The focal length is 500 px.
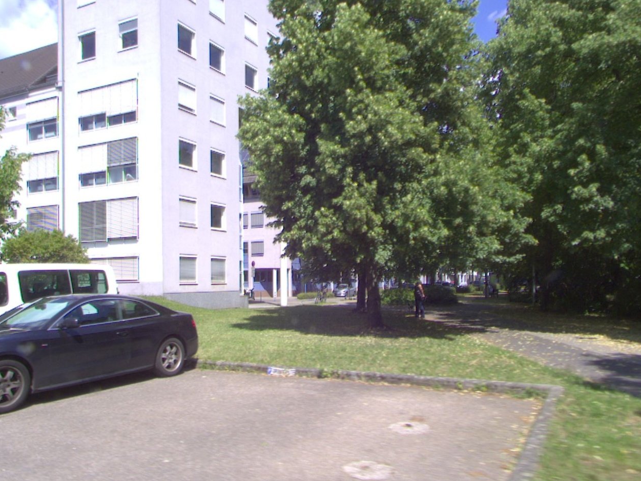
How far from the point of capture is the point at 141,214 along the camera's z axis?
26257mm

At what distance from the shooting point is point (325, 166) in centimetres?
1281

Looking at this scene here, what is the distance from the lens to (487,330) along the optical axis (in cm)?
1525

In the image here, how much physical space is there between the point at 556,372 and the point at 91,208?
95.3 ft

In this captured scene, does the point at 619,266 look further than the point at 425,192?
Yes

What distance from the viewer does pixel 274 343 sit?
11.7 metres

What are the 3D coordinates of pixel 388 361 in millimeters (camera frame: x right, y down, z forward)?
(1168, 2049, 8845)

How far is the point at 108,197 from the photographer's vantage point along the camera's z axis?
27.0m

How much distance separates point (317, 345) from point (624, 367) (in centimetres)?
575

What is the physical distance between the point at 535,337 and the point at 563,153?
490 centimetres

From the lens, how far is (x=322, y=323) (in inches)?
706

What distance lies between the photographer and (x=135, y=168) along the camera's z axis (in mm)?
28609

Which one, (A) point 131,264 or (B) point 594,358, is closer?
(B) point 594,358

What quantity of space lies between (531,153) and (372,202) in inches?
218

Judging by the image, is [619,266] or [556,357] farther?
[619,266]

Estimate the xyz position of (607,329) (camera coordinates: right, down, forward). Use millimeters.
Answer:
(8327, 2518, 15320)

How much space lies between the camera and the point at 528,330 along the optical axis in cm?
1529

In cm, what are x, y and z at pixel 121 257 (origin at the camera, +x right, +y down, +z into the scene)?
(-1083, 88, 2655)

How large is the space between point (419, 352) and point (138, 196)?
20.4 meters

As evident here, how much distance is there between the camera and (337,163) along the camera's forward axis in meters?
12.6

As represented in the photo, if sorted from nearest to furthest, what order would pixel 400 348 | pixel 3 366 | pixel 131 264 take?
pixel 3 366, pixel 400 348, pixel 131 264

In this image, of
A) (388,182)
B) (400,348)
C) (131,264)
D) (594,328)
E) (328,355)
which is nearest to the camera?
(328,355)

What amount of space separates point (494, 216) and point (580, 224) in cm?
388
